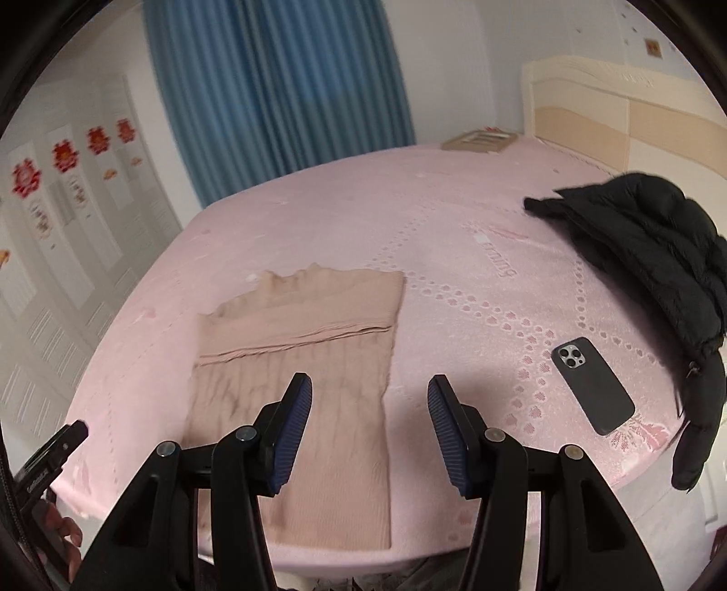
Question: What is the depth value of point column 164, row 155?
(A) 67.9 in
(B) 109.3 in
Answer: A

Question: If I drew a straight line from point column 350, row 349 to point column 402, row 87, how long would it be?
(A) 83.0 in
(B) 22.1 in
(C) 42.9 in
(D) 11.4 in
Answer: A

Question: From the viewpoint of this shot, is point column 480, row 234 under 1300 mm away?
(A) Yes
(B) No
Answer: A

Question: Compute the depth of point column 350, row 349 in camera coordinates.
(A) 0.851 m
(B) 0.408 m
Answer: B

